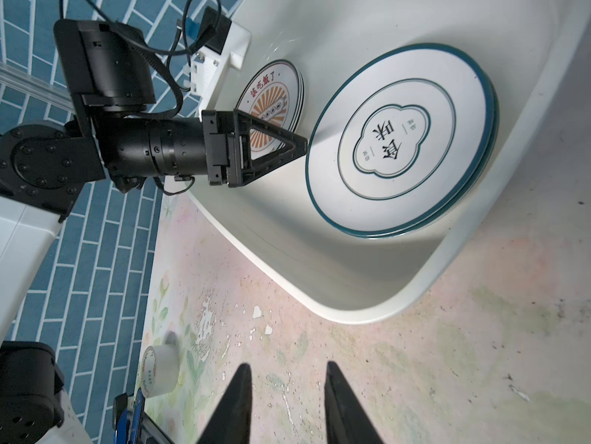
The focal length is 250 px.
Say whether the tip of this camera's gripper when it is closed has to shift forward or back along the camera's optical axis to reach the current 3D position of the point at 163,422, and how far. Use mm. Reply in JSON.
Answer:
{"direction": "back", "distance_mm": 30}

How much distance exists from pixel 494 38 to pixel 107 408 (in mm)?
998

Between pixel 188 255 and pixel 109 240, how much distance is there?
0.32m

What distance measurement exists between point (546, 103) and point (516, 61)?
0.11m

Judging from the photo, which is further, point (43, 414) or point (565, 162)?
point (43, 414)

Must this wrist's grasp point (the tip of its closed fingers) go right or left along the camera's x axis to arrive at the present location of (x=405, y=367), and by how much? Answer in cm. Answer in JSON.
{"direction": "right", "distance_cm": 10.8}

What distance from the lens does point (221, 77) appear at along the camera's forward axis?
26.7cm

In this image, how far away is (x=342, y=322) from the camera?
0.616ft

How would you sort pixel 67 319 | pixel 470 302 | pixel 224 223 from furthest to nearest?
1. pixel 67 319
2. pixel 224 223
3. pixel 470 302

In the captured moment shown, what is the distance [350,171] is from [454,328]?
0.17 m

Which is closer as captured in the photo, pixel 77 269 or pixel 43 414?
pixel 43 414

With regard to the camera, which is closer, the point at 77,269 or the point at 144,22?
the point at 144,22

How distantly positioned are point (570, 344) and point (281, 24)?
50.4cm

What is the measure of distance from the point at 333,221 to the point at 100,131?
0.796 feet

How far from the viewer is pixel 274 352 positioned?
34.0cm

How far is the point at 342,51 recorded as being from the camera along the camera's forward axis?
0.36m

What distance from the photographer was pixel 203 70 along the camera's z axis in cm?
27.9

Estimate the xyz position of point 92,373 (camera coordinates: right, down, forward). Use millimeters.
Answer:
(-533, 370, 613)

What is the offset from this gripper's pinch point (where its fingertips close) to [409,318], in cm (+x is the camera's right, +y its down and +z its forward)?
(11.4, 3.3, 15.1)

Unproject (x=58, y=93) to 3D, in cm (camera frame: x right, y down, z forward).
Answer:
(-61.8, -31.1, 63.1)

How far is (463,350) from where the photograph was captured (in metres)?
0.21

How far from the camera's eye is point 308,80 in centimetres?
39.2

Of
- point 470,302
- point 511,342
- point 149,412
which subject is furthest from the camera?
point 149,412

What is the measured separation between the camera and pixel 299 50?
0.42 m

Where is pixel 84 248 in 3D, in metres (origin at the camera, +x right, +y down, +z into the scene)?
(-0.569, 0.068, 0.640)

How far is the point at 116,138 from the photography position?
0.735ft

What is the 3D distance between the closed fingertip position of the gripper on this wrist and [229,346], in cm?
36.0
